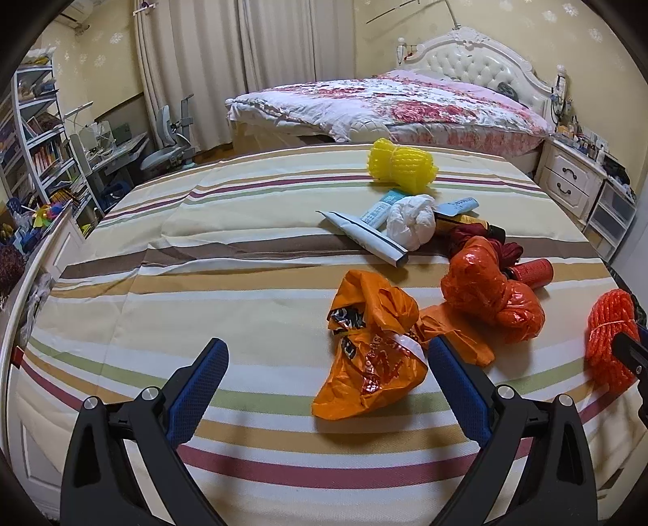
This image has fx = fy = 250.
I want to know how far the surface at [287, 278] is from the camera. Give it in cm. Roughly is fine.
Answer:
~18 cm
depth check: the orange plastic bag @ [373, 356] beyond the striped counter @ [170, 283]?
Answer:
no
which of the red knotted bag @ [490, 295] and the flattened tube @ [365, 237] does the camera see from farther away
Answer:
the flattened tube
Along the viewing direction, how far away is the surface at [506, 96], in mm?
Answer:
~1184 mm
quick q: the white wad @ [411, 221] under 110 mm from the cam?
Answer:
no
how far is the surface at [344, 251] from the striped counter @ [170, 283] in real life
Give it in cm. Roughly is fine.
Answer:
~15 cm
